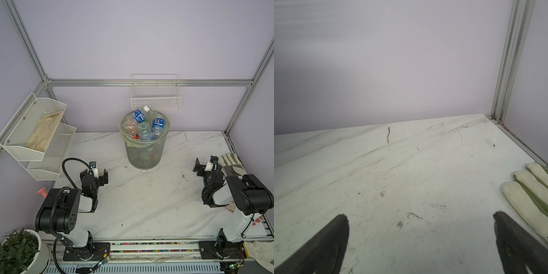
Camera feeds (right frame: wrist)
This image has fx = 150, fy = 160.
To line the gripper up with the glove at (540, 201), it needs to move 17 cm right.
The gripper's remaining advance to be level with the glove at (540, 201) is 8 cm.
